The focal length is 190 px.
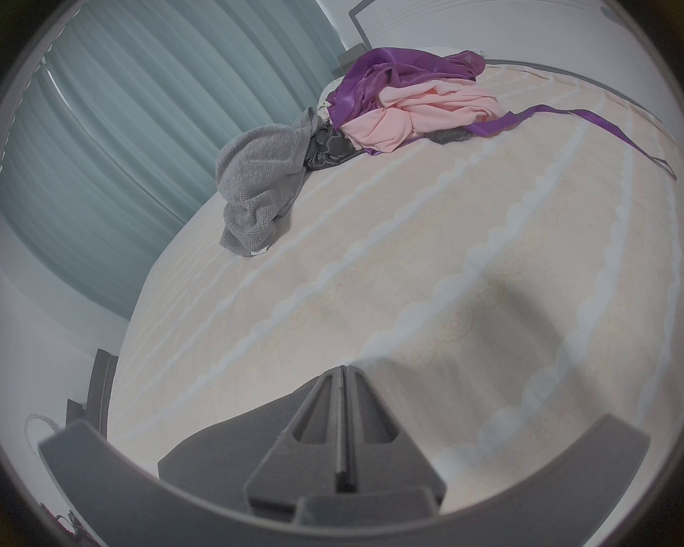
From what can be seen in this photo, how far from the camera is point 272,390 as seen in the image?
0.415 ft

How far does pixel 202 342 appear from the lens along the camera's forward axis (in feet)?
0.661

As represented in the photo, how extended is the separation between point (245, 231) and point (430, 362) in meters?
0.229

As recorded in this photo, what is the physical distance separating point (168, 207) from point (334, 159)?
5.013 ft

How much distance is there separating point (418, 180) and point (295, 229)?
150 mm

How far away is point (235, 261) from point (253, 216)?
88 mm

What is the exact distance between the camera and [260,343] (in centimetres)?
15.7

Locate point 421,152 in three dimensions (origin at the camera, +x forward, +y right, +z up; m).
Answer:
(0.198, 0.097, 0.146)

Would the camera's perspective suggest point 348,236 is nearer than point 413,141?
Yes

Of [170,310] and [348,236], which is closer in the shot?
[348,236]

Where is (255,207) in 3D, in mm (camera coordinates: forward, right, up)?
(211, -105, 80)

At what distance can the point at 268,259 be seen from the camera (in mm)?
219

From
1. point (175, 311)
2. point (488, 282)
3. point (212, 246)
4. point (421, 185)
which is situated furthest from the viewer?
point (212, 246)

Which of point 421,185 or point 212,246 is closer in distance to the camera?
point 421,185

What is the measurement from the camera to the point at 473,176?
0.143m

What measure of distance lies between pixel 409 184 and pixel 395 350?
0.157 m

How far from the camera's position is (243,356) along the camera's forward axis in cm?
15.8

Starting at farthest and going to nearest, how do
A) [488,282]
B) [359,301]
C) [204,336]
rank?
[204,336]
[359,301]
[488,282]

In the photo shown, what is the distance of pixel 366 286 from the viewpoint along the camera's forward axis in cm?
13.9

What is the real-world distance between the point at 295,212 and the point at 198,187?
137.8 cm

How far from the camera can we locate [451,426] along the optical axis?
71 mm

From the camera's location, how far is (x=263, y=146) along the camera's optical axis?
0.247m

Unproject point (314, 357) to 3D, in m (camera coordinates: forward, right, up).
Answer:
(0.127, -0.019, -0.059)
